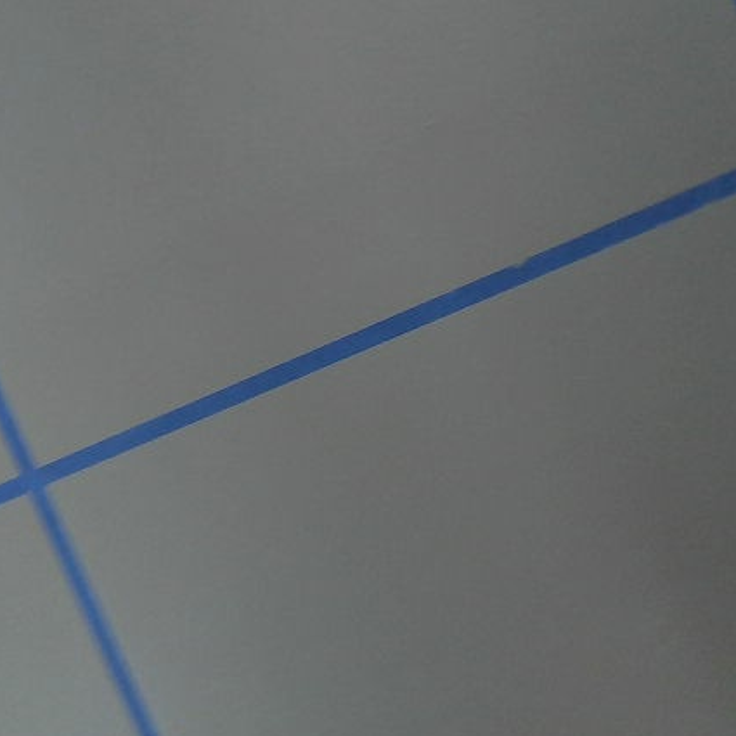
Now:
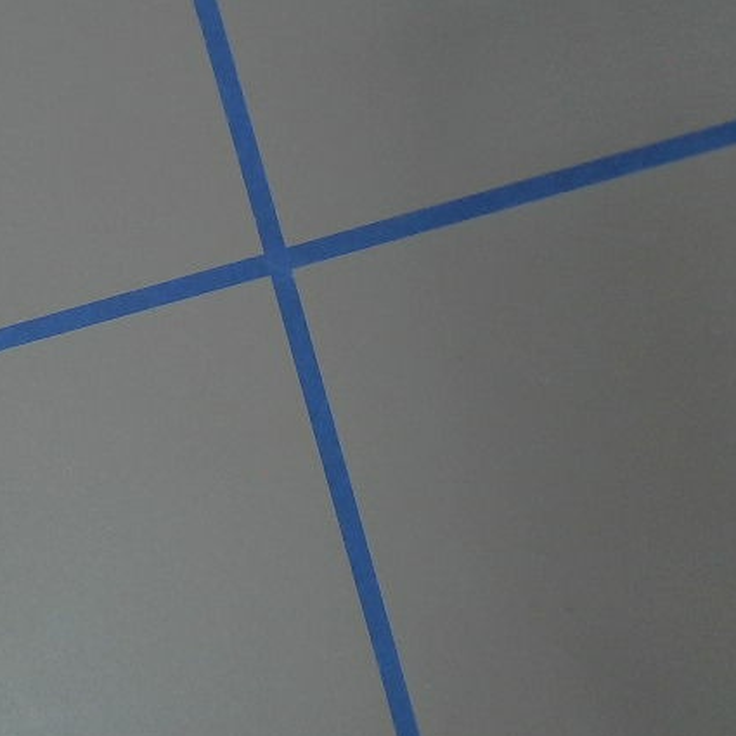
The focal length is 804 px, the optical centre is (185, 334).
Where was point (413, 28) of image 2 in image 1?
[100, 275]
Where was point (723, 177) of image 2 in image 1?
[382, 368]
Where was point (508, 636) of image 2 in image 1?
out of view
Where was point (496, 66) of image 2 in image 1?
[173, 298]
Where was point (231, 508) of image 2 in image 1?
[19, 694]
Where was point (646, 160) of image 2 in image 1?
[313, 361]
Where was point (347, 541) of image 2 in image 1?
[117, 715]
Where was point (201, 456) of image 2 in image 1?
out of view
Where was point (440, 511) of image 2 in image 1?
[190, 684]
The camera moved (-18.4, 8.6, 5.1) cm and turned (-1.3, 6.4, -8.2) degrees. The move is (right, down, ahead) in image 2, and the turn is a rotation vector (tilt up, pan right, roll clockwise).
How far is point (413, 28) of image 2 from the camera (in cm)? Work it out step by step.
In image 1: (100, 275)
Lens distortion: small
With the camera's turn undone = (100, 275) rotated by (1.3, -6.4, 8.2) degrees = (19, 237)
Shift in x = 19 - 413 = -394 px
Pixels from centre = 19 - 185 = -166 px
Depth = (focal length * move right - pixels from centre * move ahead) / shift = (804 * (-18.4) - (-166) * 5.1) / (-394) = (-14793.6 - (-846.6)) / (-394) = -13947 / (-394) = 35.4 cm
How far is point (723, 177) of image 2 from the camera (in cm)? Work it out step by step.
In image 1: (382, 368)
Lens distortion: small
With the camera's turn undone = (382, 368) rotated by (1.3, -6.4, 8.2) degrees = (284, 370)
Shift in x = 284 - 723 = -439 px
Pixels from centre = 284 - 185 = 99 px
Depth = (focal length * move right - pixels from centre * move ahead) / shift = (804 * (-18.4) - 99 * 5.1) / (-439) = (-14793.6 - 504.9) / (-439) = -15298.5 / (-439) = 34.8 cm
